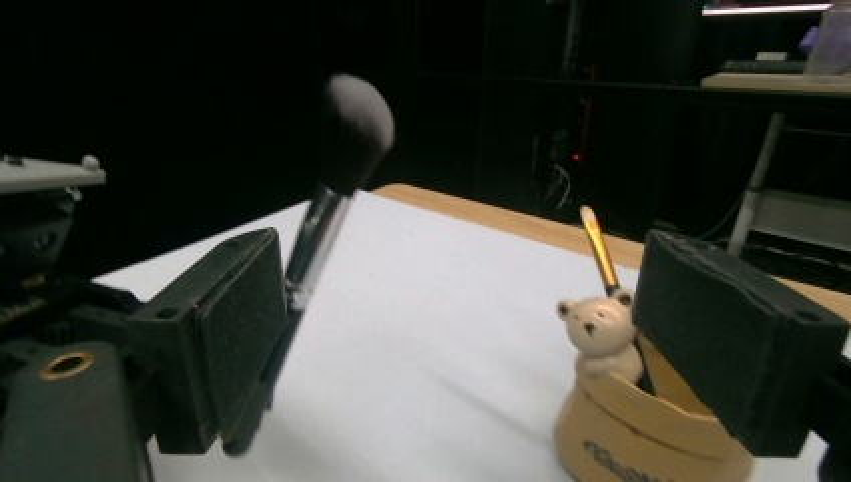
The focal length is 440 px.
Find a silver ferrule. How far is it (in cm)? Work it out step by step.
Location: (330, 205)
Edges: (295, 243), (326, 256)
Size in pixels = √((326 − 295)² + (256 − 243)²) = 34 px
Physical size ≈ 1.2 cm
Depth = focal length × physical size / size in pixels = 440 × 1.2 / 34 = 15.5 cm
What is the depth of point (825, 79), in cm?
91.3
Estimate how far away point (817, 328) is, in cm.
6.2
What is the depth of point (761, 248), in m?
1.70
